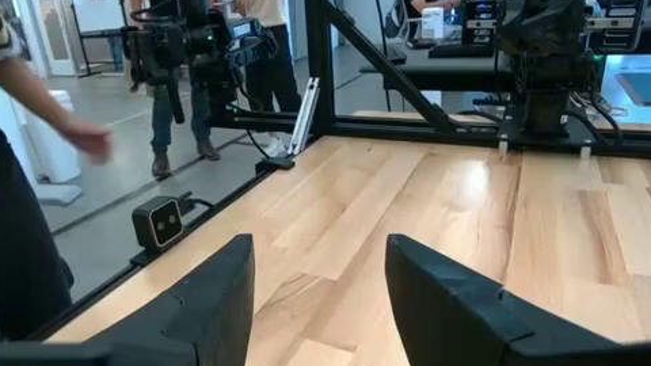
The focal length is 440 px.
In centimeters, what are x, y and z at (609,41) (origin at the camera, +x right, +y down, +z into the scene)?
(30.5, -15.3, 50.1)

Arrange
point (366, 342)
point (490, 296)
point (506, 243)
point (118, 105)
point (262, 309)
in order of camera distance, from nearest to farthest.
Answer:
point (490, 296), point (366, 342), point (262, 309), point (506, 243), point (118, 105)

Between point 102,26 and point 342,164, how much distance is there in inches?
180.56

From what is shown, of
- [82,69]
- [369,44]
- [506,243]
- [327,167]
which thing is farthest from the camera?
[82,69]

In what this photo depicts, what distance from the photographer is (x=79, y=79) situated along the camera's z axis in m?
4.605

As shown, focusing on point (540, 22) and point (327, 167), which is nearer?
point (540, 22)

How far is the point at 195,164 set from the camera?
315.0cm

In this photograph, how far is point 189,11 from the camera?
2.685 ft

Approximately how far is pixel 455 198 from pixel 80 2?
485.6cm

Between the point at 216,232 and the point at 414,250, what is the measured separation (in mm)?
444

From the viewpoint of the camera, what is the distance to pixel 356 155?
28.61 inches

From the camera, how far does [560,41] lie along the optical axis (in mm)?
573

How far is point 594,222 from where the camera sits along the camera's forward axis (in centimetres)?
49.7

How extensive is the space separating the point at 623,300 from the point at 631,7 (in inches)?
12.02

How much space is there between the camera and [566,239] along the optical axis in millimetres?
469

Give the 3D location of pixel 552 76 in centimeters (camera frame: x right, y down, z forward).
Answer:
(31.8, -15.0, 65.0)

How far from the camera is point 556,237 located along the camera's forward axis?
1.549 ft

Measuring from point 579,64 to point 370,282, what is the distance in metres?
0.448

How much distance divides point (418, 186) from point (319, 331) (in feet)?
0.981

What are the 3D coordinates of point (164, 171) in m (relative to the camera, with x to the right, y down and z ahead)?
(-1.124, -0.080, 2.995)

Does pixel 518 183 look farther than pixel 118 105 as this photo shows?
No

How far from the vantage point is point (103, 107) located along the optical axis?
3884 mm
